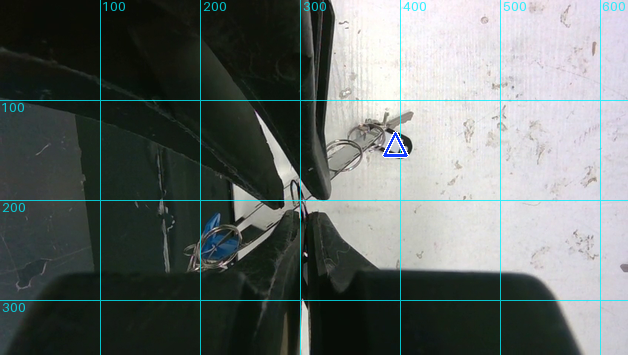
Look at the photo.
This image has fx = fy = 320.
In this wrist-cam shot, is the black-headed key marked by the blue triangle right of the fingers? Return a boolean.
True
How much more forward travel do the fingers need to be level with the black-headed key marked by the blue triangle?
Approximately 0.136 meters
